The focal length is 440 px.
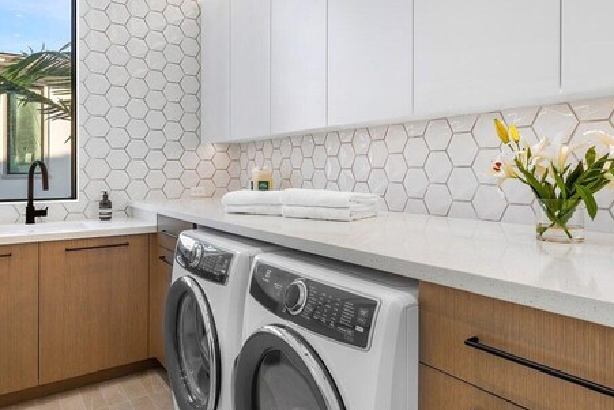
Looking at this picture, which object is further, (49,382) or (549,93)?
(49,382)

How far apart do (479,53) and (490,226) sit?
57 cm

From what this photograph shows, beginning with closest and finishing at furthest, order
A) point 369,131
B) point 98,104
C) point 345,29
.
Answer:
point 345,29 → point 369,131 → point 98,104

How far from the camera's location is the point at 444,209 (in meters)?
1.81

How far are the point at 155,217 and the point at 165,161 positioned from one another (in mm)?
707

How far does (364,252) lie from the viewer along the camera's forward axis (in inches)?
42.0

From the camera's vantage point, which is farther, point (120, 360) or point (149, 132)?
point (149, 132)

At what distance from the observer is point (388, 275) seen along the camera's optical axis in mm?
1081

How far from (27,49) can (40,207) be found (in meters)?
0.96

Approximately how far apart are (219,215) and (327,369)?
106 centimetres

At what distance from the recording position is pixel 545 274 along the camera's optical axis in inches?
31.7

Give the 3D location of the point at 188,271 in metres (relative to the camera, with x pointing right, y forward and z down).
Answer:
(-0.43, 1.66, 0.24)

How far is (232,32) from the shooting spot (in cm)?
271

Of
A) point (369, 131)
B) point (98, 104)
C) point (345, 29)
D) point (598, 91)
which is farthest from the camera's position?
point (98, 104)

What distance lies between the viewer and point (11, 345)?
2164 mm

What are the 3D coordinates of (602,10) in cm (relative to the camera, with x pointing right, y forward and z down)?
(73, 104, -48)

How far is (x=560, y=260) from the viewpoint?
934 millimetres

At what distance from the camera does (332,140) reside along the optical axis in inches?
95.2

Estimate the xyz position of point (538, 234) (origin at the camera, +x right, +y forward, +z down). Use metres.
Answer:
(0.65, 1.21, 0.08)

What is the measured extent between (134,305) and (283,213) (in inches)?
46.6

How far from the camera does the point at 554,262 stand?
3.01ft

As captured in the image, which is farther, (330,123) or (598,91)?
(330,123)

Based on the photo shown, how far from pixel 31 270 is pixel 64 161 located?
0.87 m
